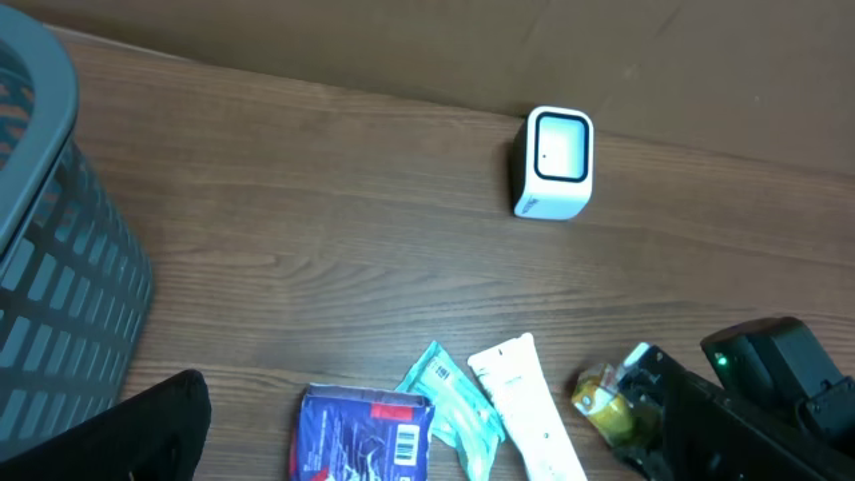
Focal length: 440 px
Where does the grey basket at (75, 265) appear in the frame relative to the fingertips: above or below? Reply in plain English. In the frame, the grey basket at (75, 265) is above the fingertips.
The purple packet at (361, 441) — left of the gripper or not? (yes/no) Yes.
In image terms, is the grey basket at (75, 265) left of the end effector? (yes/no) Yes.
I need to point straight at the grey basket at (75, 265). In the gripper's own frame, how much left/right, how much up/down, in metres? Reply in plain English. The alignment correction needed for the grey basket at (75, 265) in the end effector's frame is 0.229 m left and 0.064 m down.
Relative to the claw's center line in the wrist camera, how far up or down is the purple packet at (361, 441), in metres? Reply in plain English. Jog 0.251 m down.
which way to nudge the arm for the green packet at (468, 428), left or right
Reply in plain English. Right.
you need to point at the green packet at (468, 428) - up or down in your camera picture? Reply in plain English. It has to go down to point at the green packet at (468, 428).
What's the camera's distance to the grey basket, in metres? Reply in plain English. Estimated at 0.278 m.
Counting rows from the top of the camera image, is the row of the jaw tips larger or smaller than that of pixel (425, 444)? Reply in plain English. The row number is smaller for the jaw tips.
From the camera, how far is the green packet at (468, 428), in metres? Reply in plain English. About 0.433 m from the camera.
